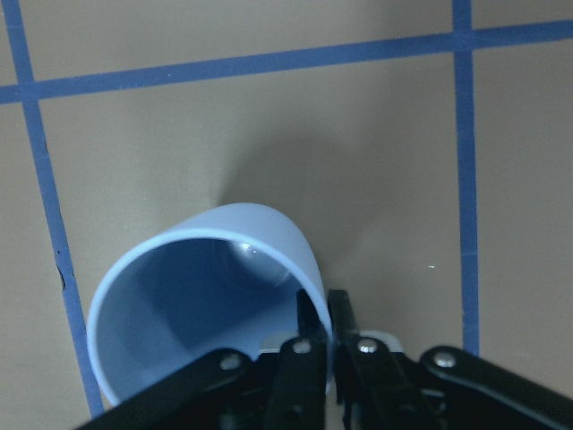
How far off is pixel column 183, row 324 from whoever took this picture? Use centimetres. roughly 18.6 centimetres
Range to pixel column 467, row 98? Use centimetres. roughly 21.9 centimetres
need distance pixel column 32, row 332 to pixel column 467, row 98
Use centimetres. roughly 28.8 centimetres
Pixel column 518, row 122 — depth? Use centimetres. roughly 22.0 centimetres
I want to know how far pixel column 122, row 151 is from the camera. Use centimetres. roughly 23.2 centimetres
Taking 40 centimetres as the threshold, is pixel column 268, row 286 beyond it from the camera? nope
